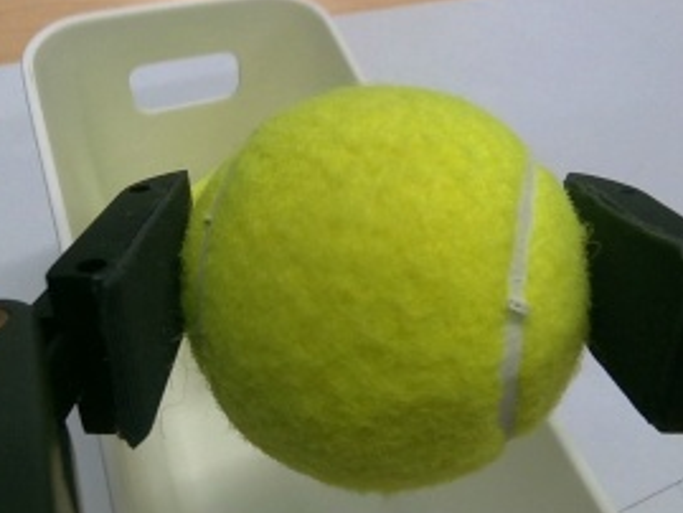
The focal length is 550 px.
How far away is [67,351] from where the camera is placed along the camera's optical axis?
0.238 ft

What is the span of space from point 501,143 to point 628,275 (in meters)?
0.03

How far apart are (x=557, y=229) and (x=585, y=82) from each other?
1.025 feet

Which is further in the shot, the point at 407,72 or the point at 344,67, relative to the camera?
the point at 407,72

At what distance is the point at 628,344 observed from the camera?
3.33 inches

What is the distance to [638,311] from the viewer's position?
8.2 centimetres

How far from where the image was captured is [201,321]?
74 millimetres

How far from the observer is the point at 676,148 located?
12.40 inches

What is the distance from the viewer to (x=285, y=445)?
0.230ft

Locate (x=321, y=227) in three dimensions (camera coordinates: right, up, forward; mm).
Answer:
(-2, 3, 62)

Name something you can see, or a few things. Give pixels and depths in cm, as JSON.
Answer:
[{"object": "tennis ball", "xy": [374, 285], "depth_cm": 6.0}]

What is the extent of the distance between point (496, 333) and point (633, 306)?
34 millimetres

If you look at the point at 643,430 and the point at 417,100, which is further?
the point at 643,430

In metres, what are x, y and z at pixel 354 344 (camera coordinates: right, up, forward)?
(0.001, -0.010, 0.061)

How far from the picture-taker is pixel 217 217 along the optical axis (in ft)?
0.23

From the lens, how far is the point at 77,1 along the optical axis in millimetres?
360

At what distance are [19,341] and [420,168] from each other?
0.05 m

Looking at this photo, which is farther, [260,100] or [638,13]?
[638,13]
